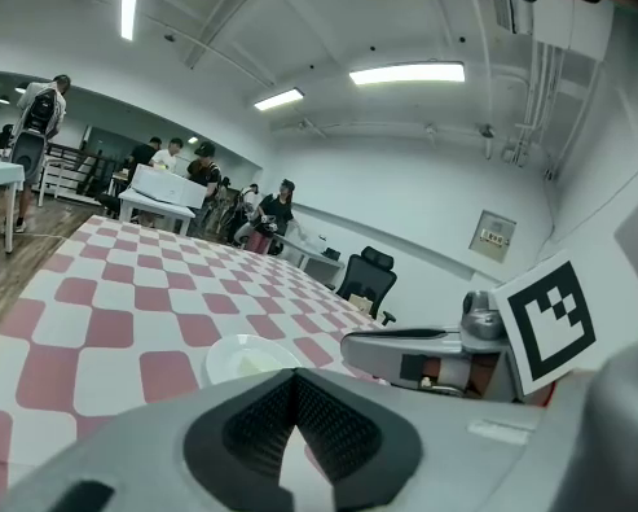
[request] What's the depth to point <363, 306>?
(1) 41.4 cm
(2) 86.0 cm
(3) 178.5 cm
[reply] (3) 178.5 cm
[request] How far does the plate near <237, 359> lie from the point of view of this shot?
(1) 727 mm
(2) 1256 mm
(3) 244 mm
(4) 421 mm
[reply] (3) 244 mm
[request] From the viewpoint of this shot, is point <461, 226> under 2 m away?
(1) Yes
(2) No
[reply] (2) No
